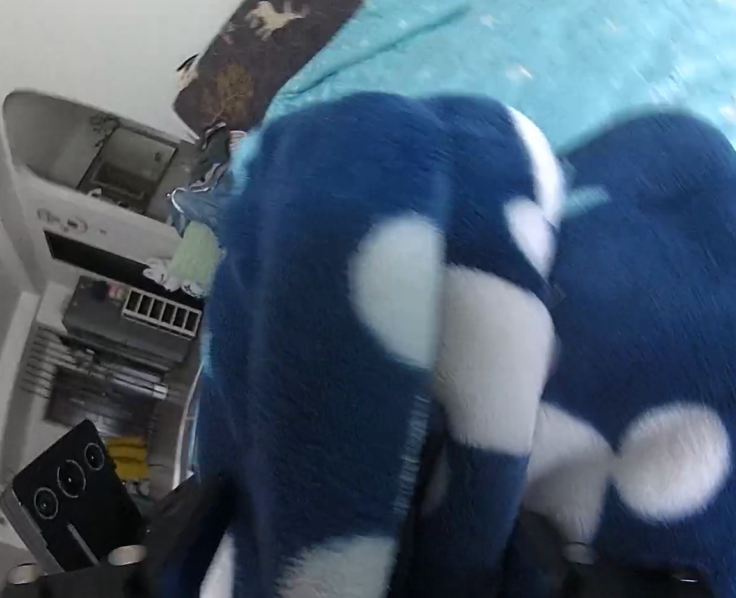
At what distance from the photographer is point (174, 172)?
10.837 ft

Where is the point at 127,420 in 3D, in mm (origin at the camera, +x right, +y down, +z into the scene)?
(-2860, 1328, 3915)

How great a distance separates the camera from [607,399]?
0.300ft

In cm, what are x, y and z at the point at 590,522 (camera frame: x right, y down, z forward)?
(6.0, 5.6, 8.1)

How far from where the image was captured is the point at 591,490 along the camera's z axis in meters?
0.09

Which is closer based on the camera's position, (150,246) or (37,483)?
(37,483)

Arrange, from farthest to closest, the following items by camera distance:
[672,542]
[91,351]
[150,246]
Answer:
[91,351] > [150,246] > [672,542]

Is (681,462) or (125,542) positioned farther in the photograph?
(125,542)

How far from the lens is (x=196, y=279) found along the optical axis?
130.0 cm

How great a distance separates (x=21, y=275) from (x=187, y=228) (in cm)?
346.8

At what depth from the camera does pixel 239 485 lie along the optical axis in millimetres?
94

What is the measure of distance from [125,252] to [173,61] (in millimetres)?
2247

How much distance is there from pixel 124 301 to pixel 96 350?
0.75m

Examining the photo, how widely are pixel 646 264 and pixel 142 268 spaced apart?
12.917 ft

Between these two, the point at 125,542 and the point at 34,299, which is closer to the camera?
the point at 125,542

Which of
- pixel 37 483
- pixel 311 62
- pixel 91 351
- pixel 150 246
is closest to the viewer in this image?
pixel 37 483

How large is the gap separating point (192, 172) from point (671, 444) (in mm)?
1464

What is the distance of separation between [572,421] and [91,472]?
24.2 cm

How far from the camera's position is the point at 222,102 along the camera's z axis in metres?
1.22

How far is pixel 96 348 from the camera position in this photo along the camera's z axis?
3777 mm

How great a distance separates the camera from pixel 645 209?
10.7cm

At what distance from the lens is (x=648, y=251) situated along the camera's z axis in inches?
3.89

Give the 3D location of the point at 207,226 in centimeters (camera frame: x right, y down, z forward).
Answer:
(-56.1, -27.4, 131.9)
